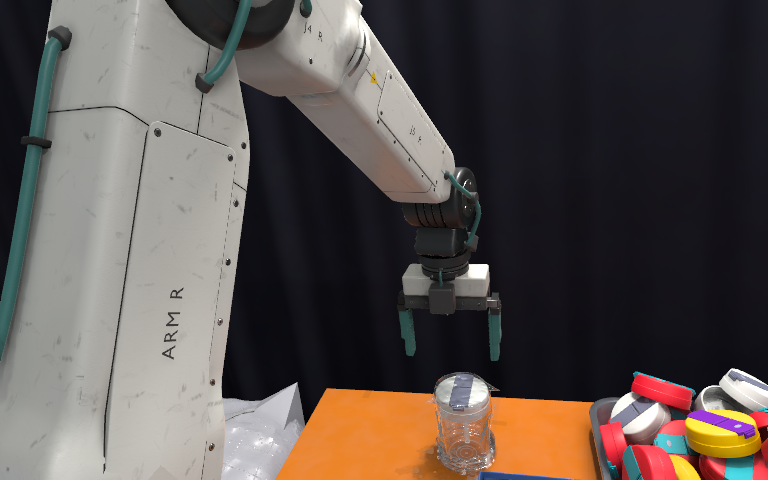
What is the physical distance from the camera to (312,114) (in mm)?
467

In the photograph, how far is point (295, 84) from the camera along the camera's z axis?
0.400 m

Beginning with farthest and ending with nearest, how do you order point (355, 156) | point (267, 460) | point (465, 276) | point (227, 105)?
point (267, 460), point (465, 276), point (355, 156), point (227, 105)

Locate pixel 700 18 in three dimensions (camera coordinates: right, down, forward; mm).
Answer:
(504, -353, 841)

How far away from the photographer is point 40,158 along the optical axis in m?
0.272

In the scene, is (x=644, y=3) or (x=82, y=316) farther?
(x=644, y=3)

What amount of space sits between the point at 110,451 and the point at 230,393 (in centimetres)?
120.9

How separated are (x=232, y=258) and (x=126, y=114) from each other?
101mm

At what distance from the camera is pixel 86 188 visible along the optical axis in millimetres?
250

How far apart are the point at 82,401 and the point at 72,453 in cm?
2.2

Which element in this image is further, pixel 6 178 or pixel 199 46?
pixel 6 178

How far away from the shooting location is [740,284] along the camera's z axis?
3.222 feet

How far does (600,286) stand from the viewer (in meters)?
1.021

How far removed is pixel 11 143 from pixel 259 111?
2.167 ft

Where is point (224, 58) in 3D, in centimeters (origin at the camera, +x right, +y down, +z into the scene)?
(-8.7, -9.8, 28.6)

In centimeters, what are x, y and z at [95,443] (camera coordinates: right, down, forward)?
(-13.3, 9.4, 24.4)

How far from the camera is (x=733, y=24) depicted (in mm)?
839

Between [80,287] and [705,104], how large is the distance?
0.959 meters

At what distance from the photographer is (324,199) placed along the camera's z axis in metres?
1.119

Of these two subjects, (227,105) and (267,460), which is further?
(267,460)

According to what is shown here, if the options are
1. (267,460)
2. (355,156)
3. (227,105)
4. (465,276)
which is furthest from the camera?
(267,460)

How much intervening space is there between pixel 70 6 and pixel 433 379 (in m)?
1.067

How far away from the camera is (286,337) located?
1254mm
